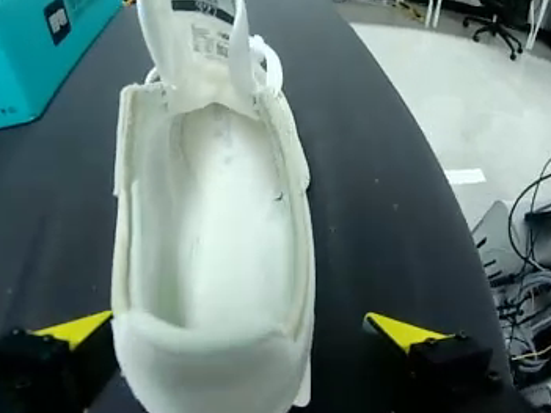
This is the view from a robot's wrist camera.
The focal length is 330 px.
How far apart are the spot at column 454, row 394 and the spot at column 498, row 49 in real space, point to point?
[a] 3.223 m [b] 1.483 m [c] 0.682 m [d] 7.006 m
[a] 3.223 m
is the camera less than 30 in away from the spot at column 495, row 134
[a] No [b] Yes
[a] No
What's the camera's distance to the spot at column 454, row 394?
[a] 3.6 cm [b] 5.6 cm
[b] 5.6 cm
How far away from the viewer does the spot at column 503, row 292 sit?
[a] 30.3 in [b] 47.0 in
[a] 30.3 in
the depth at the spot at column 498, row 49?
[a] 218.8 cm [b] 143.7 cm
[a] 218.8 cm
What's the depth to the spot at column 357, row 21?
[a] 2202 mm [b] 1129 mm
[a] 2202 mm
